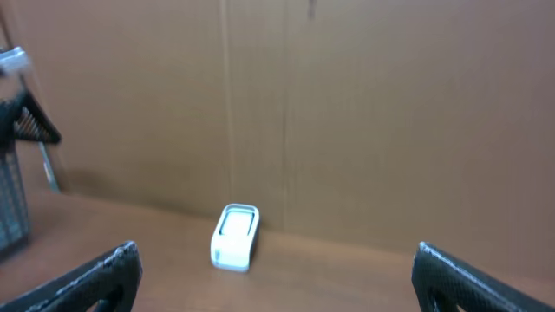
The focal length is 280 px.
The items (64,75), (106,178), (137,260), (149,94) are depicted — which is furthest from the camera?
(106,178)

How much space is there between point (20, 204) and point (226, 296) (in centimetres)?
52.7

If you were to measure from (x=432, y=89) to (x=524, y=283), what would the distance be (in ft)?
1.500

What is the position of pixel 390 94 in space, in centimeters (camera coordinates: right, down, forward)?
(23.4, -12.3, 56.6)

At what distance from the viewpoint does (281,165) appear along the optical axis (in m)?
0.696

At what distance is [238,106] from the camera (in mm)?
675

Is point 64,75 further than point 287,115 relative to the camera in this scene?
Yes

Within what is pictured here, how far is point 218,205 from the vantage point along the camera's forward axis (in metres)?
0.798

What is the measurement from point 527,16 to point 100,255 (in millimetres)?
988

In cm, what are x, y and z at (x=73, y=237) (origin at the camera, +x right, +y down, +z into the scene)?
(-53.3, 22.0, 73.6)

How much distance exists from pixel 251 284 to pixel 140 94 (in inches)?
22.05

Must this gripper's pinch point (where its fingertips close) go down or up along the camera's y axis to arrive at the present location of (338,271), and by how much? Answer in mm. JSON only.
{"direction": "down", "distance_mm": 225}

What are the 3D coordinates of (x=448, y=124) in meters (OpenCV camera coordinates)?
(0.344, -0.060, 0.553)

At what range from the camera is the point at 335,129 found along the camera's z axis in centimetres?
62.5

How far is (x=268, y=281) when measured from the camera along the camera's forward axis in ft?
1.962

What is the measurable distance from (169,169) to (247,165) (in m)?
0.248

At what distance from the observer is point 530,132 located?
0.516 meters

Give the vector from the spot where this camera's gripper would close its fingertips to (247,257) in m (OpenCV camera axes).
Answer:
(-0.059, 0.189, 0.516)

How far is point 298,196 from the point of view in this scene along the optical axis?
0.713 meters

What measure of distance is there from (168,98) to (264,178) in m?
0.323

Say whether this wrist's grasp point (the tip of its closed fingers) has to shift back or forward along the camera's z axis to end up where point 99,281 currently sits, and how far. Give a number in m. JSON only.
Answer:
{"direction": "back", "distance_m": 0.022}

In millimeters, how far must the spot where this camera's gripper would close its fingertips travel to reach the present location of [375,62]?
547

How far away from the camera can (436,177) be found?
59.6cm

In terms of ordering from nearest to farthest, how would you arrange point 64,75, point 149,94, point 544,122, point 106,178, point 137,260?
point 137,260 → point 544,122 → point 149,94 → point 64,75 → point 106,178

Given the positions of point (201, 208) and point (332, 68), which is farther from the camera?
point (201, 208)

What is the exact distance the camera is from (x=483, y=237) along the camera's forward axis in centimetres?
61.1

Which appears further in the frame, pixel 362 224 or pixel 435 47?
pixel 362 224
